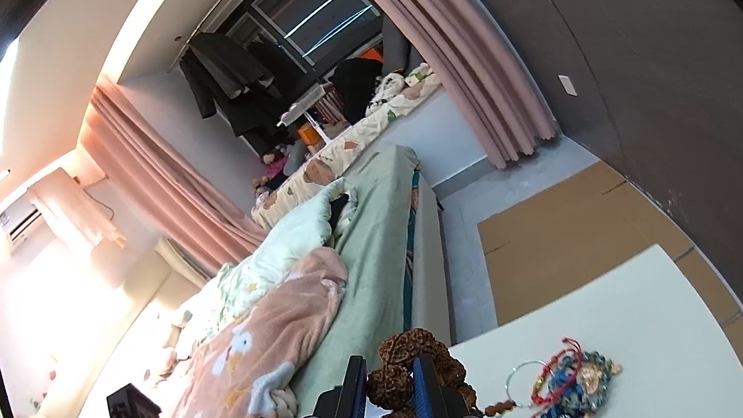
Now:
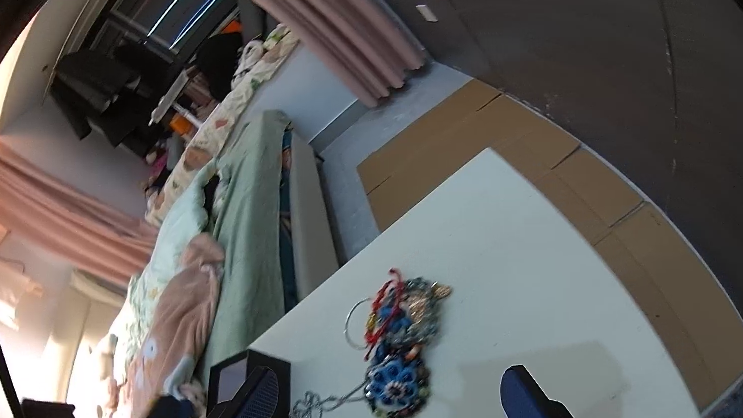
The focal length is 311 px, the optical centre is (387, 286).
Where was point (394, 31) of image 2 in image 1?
[531, 96]
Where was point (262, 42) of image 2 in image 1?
[404, 76]
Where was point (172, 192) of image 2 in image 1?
[286, 197]
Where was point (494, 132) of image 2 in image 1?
[617, 219]
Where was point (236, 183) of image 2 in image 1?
[365, 209]
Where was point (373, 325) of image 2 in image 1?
[540, 387]
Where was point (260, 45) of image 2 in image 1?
[401, 79]
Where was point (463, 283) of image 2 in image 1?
[632, 365]
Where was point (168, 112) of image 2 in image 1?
[299, 120]
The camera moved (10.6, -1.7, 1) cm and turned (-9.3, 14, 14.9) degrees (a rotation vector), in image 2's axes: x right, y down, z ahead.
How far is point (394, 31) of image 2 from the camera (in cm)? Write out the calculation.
In image 1: (531, 96)
Lens distortion: too large to triangulate
Depth ≈ 113.1 cm
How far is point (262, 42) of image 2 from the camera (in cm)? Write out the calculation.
In image 1: (404, 76)
Lens distortion: too large to triangulate
Depth ≈ 119.8 cm
